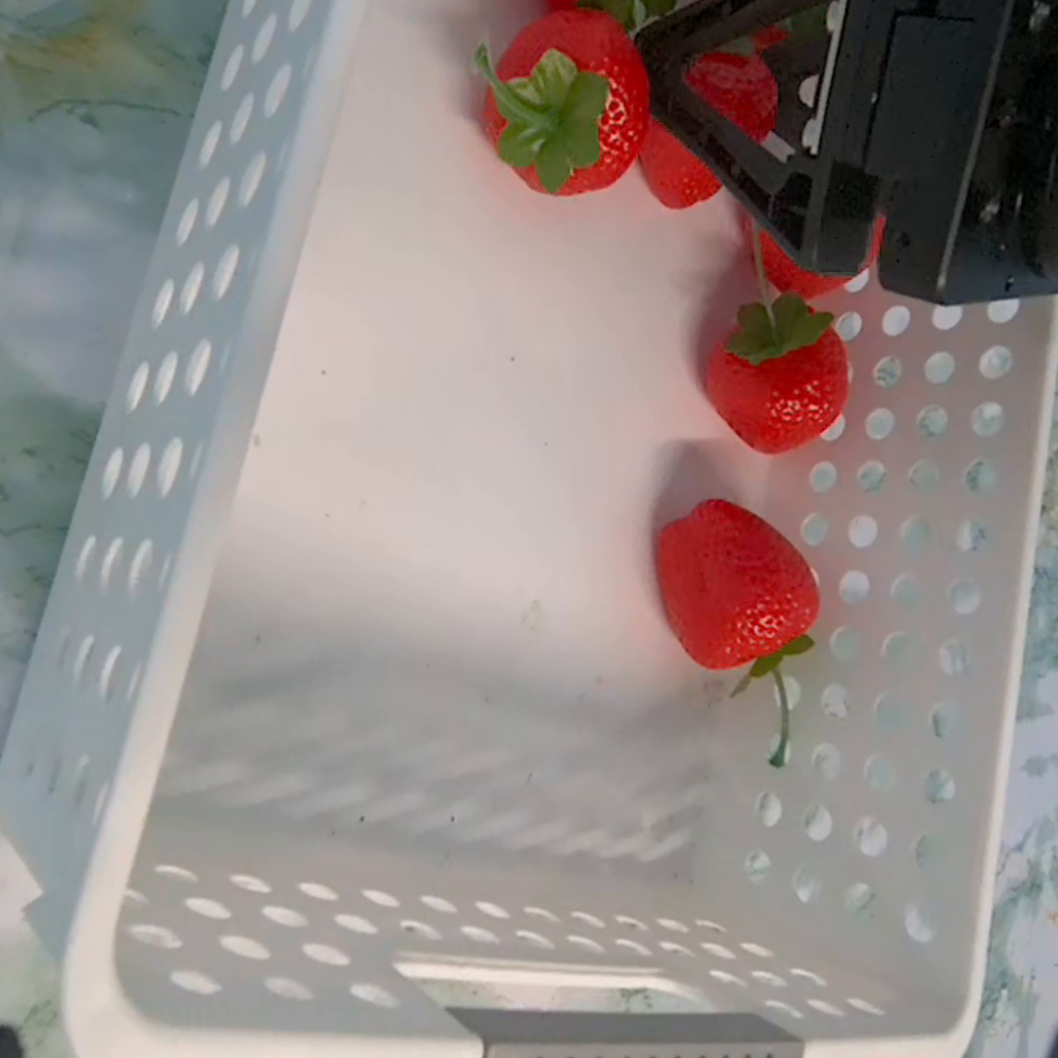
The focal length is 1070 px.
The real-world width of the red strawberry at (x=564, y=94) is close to 4 cm.
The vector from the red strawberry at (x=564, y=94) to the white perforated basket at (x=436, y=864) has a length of 17 cm.
